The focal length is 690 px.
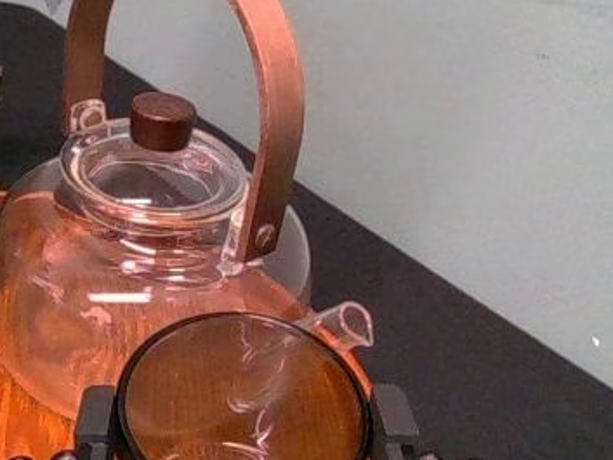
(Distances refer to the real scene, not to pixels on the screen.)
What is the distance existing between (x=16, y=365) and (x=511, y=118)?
28.8cm

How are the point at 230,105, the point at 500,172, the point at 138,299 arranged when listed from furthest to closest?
the point at 230,105 → the point at 500,172 → the point at 138,299

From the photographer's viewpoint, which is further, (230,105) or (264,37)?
(230,105)

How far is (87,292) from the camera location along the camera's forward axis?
0.824 feet

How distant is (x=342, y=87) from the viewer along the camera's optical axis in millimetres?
474

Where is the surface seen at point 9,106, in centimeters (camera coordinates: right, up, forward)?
(-24.2, 10.0, 52.8)

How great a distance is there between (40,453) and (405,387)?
0.173 meters

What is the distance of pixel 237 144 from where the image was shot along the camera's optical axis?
555mm

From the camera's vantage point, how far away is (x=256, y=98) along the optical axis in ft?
1.763

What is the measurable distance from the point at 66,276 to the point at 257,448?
10.3cm

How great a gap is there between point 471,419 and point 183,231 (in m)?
0.171

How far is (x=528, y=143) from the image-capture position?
0.390 metres

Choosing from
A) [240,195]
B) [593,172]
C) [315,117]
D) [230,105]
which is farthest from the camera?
[230,105]

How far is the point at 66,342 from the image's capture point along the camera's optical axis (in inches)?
10.03

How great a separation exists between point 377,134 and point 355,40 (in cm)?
6.4

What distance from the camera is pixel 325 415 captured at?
19.0 cm

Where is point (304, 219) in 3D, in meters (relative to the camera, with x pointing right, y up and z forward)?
(-0.002, 0.007, 0.467)

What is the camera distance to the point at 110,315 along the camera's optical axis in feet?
0.824

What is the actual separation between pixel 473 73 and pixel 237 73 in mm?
213

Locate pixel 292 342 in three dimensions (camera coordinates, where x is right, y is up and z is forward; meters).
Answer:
(-0.004, -0.031, 0.194)

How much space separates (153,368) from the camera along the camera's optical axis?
182 millimetres

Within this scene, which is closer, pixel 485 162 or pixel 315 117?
pixel 485 162

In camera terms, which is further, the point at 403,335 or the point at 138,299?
the point at 403,335
